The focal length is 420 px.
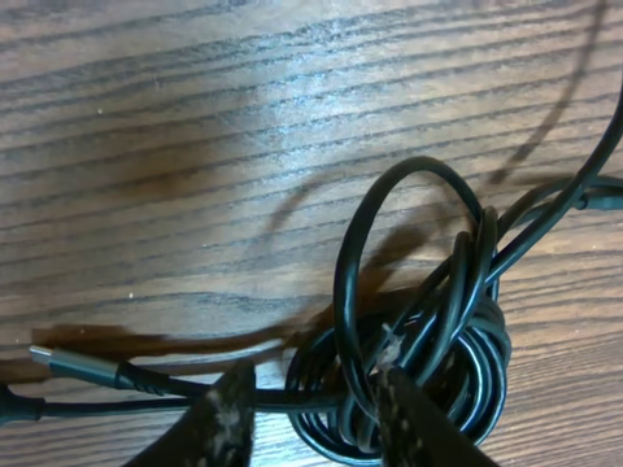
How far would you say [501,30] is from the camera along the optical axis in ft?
0.476

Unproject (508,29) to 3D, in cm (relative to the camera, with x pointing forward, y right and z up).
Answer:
(14.5, 6.9, 7.2)

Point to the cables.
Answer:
(428, 344)

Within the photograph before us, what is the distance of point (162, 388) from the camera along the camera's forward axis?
139 mm

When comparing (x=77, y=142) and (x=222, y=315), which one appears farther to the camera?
(x=222, y=315)

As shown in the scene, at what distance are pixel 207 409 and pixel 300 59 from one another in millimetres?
107

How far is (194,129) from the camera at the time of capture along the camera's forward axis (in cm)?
13.2

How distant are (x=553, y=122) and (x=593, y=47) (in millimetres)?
31

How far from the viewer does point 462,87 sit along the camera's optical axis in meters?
0.147

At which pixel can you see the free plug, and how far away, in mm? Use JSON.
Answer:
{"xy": [62, 366], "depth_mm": 134}

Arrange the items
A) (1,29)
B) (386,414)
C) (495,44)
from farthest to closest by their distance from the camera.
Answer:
(495,44)
(1,29)
(386,414)

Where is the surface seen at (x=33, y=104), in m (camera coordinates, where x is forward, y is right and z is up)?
(0.122, -0.080, 0.037)

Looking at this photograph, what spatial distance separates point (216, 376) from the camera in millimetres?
153

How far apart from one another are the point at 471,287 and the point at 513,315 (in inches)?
3.07

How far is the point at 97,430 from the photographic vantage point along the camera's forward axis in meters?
0.149

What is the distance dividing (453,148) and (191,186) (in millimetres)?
93

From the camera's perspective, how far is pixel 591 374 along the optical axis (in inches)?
7.58

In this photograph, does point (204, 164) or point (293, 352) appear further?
point (293, 352)

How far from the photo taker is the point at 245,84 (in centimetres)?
13.2
